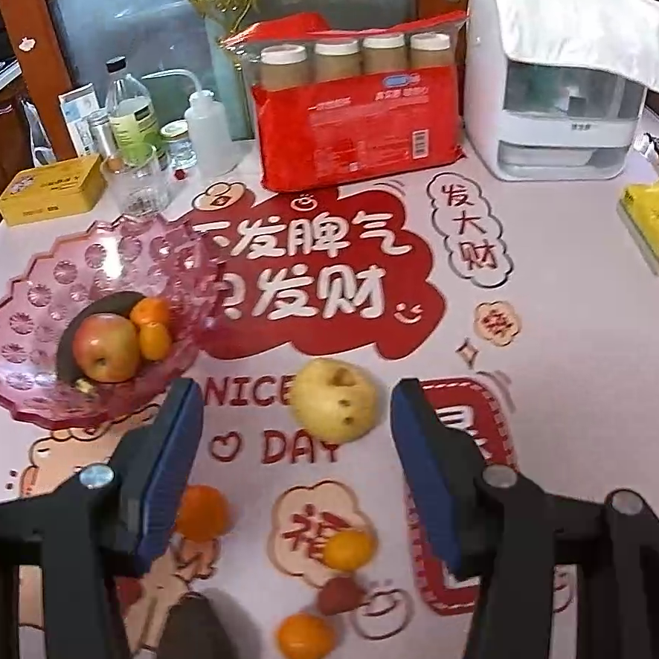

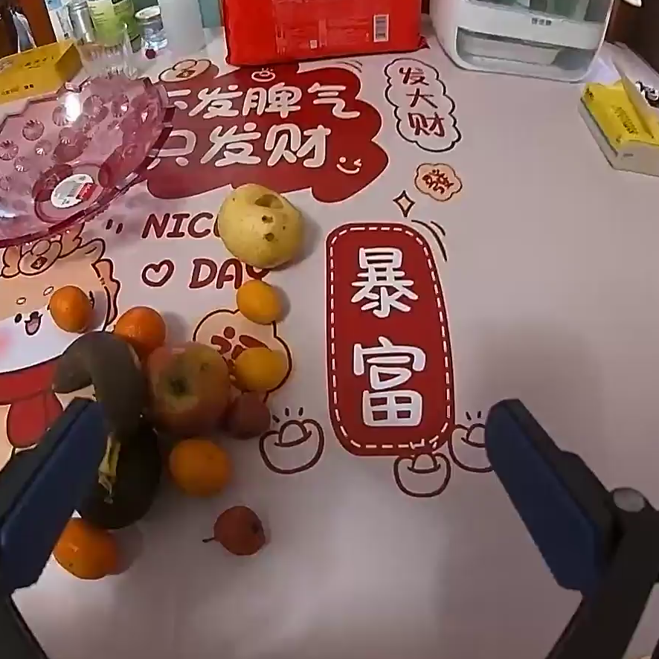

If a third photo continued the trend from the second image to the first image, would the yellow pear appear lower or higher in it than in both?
lower

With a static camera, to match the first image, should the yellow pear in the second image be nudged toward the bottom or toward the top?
toward the bottom

